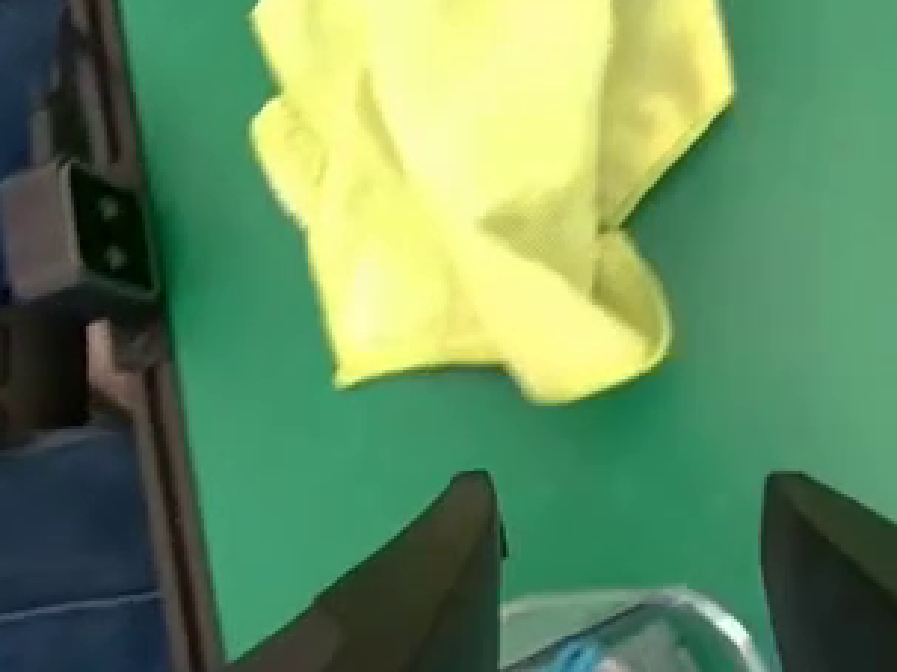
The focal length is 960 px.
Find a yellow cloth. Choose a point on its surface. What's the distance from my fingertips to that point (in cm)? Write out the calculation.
Where the fingertips would meet: at (631, 526), depth ≈ 10.9 cm
Yellow cloth: at (489, 22), depth ≈ 29.0 cm
Ahead = object depth − fingertip depth = 29.0 − 10.9 = 18.1 cm
Right of the fingertips ≈ -2.5 cm
Down from the fingertips ≈ -12.2 cm
Straight-line distance = √(ahead² + right² + down²) = √(18.1² + (-2.5)² + (-12.2)²) = 22.0 cm
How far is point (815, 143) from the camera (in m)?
0.328
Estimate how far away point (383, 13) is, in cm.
29.8
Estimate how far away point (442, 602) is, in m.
0.071
